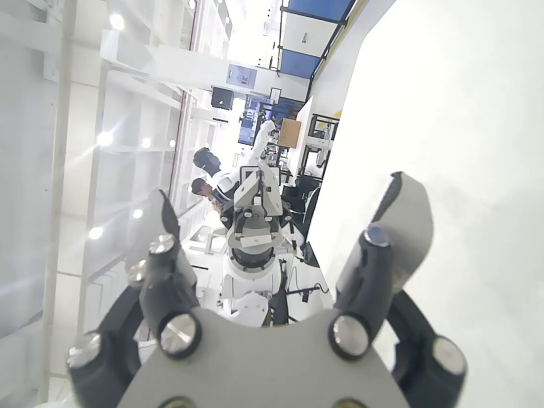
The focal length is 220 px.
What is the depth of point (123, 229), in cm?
413.5
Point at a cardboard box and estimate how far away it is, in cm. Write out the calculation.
Pixel: (290, 129)
Endpoints: (286, 146), (292, 120)
Size in the image = sqrt((292 - 286)^2 + (146 - 120)^2) = 27 px
True size ≈ 22.5 cm
Depth = focal length * true size / size in the image = 220 * 22.5 / 27 = 183.3 cm
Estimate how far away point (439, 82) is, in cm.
25.8
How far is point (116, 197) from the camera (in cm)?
381.1
